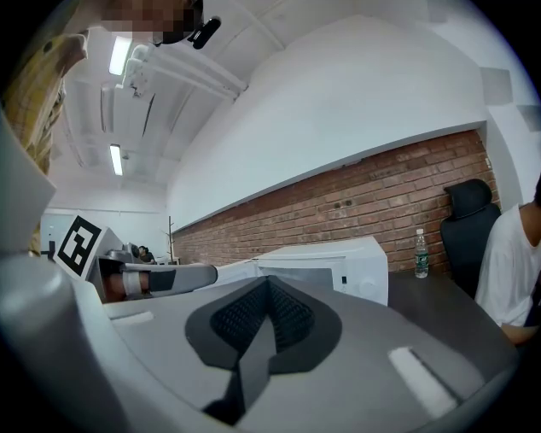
Could you estimate how far point (238, 214) is from the camera? I need it in cm. Return JSON.
Answer:
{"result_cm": 134.9}
Compared with point (286, 178), is point (270, 242) farther from the camera? Return JSON.
Answer:
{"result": true}
What distance separates point (307, 177) from the camera? I need it in cm. Return JSON.
Answer:
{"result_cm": 81.4}
Give me the depth of point (255, 107). I need it in cm. Return JSON.
Answer:
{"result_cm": 103.2}
